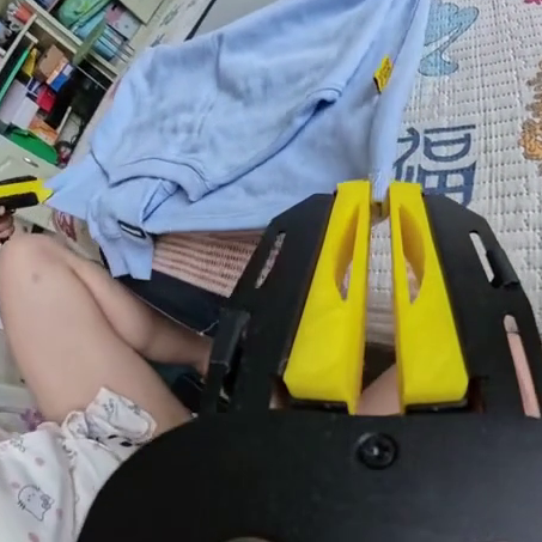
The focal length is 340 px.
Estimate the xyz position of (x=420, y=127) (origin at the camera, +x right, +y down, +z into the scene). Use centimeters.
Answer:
(28.9, -28.4, 59.0)

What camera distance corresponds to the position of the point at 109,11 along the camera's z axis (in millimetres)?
4619

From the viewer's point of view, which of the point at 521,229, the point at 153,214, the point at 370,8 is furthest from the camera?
the point at 153,214

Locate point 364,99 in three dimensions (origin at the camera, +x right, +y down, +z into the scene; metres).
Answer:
(0.189, -0.370, 0.659)

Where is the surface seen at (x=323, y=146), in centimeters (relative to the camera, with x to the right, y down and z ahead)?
(10.6, -26.6, 70.0)

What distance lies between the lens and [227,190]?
860 millimetres

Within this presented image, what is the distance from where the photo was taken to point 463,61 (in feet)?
1.800

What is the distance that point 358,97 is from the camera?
67.0 centimetres

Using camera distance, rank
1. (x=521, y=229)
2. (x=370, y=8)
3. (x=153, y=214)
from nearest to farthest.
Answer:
(x=521, y=229)
(x=370, y=8)
(x=153, y=214)

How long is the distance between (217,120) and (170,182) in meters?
0.229

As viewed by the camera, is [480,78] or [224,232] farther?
[224,232]

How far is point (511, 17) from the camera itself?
48.0 cm

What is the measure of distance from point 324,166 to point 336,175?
0.061 m

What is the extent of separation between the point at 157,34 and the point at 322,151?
1.824 m

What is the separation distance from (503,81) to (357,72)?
34.3cm

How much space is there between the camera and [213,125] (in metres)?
0.979

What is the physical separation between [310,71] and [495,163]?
0.543 m

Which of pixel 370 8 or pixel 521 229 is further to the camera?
pixel 370 8

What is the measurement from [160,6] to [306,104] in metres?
6.317

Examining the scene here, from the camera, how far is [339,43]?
74.6 cm

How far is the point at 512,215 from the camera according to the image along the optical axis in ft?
1.483

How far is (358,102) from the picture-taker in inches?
26.24
